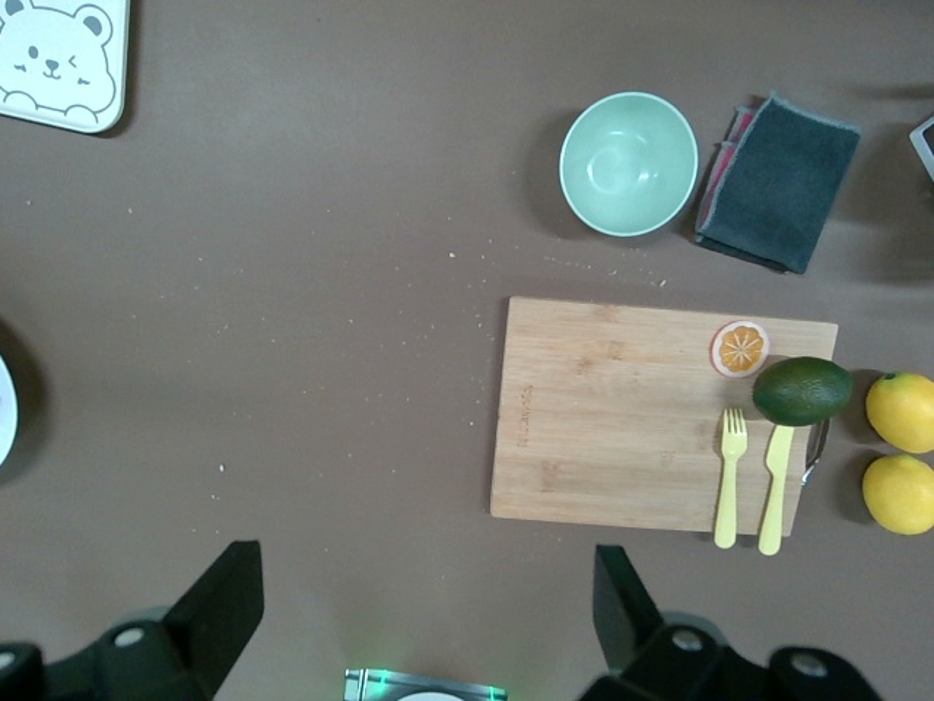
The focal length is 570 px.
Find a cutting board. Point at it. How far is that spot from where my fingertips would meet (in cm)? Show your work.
Where the fingertips would meet: pixel (433, 558), depth ≈ 16.4 cm
Cutting board: pixel (615, 397), depth ≈ 57.4 cm
Ahead = object depth - fingertip depth = 57.4 - 16.4 = 41.0 cm
Right of the fingertips ≈ 15.7 cm
Down from the fingertips ≈ -1.4 cm
Straight-line distance = √(ahead² + right² + down²) = √(41.0² + 15.7² + (-1.4)²) = 43.9 cm
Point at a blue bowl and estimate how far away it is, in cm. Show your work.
Pixel: (628, 168)
Opposite edges: (628, 92), (628, 235)
Size in pixels = 235 - 92 = 143 px
Real size ≈ 12.0 cm
Distance from the camera = focal length × real size / size in pixels = 570 × 12.0 / 143 = 47.8 cm
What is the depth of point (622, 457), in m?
0.588
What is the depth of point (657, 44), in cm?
51.3
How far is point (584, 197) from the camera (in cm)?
52.5
